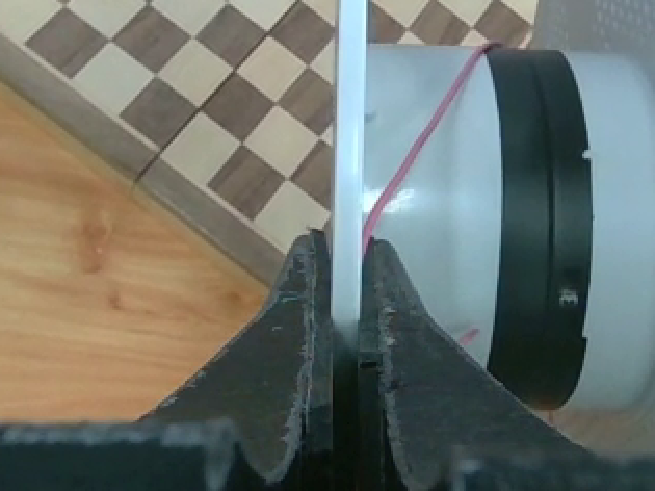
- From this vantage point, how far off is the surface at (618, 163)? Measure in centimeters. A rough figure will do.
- Roughly 16cm
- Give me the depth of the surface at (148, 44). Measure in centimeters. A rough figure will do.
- Roughly 47cm
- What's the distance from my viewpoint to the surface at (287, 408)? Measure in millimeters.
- Roughly 83mm
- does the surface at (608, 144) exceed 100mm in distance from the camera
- Yes
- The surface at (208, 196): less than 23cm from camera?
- No
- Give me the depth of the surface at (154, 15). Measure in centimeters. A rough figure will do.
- Roughly 47cm
